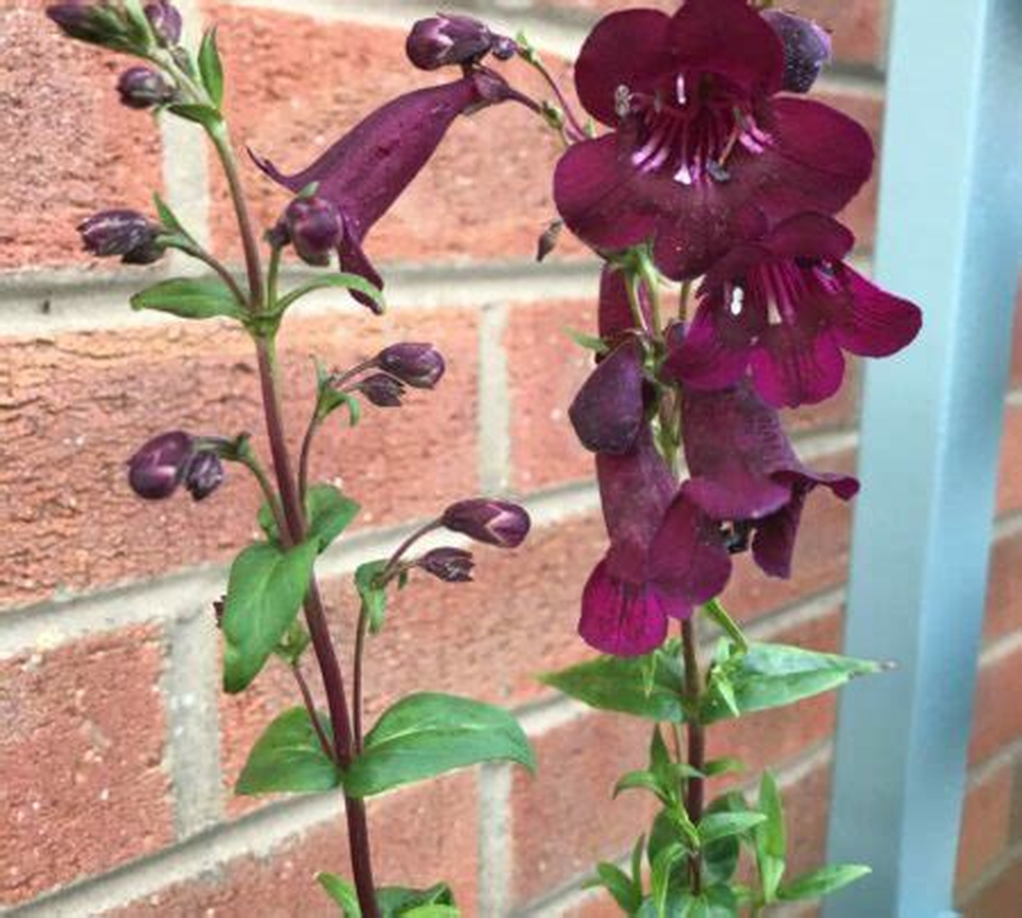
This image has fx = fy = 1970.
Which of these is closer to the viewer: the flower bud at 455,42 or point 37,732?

flower bud at 455,42

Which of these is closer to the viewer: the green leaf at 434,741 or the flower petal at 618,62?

flower petal

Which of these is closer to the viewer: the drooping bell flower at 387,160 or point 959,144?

drooping bell flower at 387,160

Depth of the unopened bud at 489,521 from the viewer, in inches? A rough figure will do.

15

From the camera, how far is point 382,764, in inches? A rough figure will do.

15

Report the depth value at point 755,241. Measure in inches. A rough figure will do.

13

